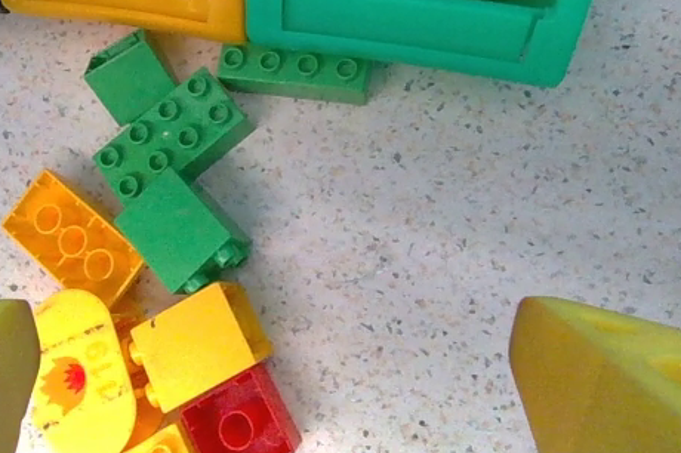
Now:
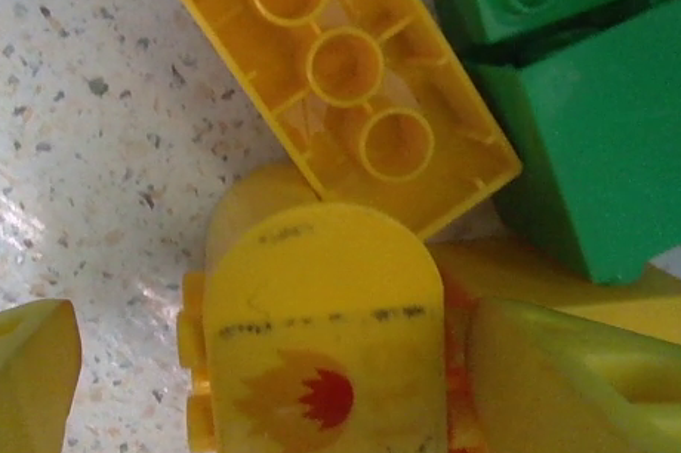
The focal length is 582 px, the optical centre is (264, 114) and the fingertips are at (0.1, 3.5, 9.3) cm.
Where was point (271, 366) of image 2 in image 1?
[51, 367]
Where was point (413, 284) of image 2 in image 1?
[97, 315]
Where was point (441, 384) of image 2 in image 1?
[120, 357]
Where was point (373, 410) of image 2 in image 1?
[94, 378]
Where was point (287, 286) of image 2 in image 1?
[50, 330]
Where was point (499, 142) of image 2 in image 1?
[133, 249]
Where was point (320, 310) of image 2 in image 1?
[64, 336]
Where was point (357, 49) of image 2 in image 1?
[76, 232]
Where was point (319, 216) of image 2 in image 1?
[58, 298]
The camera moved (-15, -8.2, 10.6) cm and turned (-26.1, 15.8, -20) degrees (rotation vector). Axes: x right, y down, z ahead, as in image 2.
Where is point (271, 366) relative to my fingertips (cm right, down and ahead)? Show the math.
Match in image 1: (51, 367)
Lens distortion: small
Without the rotation = (51, 367) rotated by (26.1, -15.8, 20) degrees = (-173, -17)
Disparity in x = -173 - 271 = -444 px
Pixels from centre = -173 - 264 = -437 px
Depth = (focal length * move right - pixels from centre * move ahead) / disparity = (582 * (-15) - (-437) * 10.6) / (-444) = (-8730 - (-4632.2)) / (-444) = -4097.8 / (-444) = 9.2 cm
Right of the camera = (x - centre x) * depth / focal length = (271 - 264) * 9.2 / 582 = 0.1 cm
Down from the camera = (y - centre y) * depth / focal length = (366 - 114) * 9.2 / 582 = 4.0 cm
Offset = (right, down, depth) - fingertips = (0.1, 4.0, 9.2) - (0.1, 3.5, 9.3) = (0.0, 0.5, -0.1) cm
If I closed now, would that point be between the fingertips? yes
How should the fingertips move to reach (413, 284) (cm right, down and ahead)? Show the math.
Match in image 1: (97, 315)
Lens distortion: small
Without the rotation = (97, 315) rotated by (26.1, -15.8, 20) degrees = (-108, -53)
Disparity in x = -108 - 413 = -521 px
Pixels from centre = -108 - 264 = -372 px
Depth = (focal length * move right - pixels from centre * move ahead) / disparity = (582 * (-15) - (-372) * 10.6) / (-521) = (-8730 - (-3943.2)) / (-521) = -4786.8 / (-521) = 9.2 cm
Right of the camera = (x - centre x) * depth / focal length = (413 - 264) * 9.2 / 582 = 2.4 cm
Down from the camera = (y - centre y) * depth / focal length = (284 - 114) * 9.2 / 582 = 2.7 cm
Offset = (right, down, depth) - fingertips = (2.4, 2.7, 9.2) - (0.1, 3.5, 9.3) = (2.3, -0.8, -0.1) cm
If I closed now, would that point be between the fingertips? maybe
